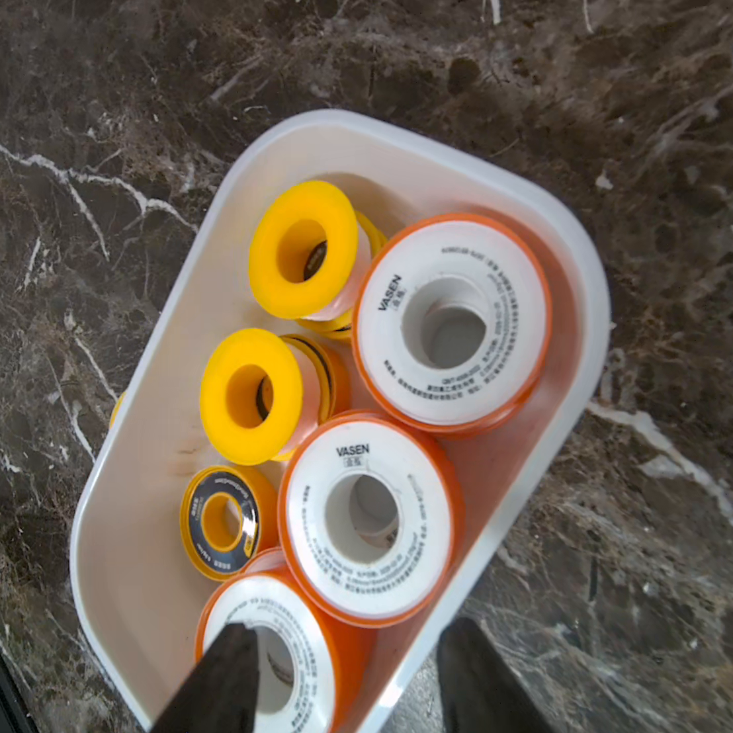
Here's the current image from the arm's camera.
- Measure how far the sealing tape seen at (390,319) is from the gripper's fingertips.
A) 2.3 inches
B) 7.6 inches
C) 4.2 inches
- C
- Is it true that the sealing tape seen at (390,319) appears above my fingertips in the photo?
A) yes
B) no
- A
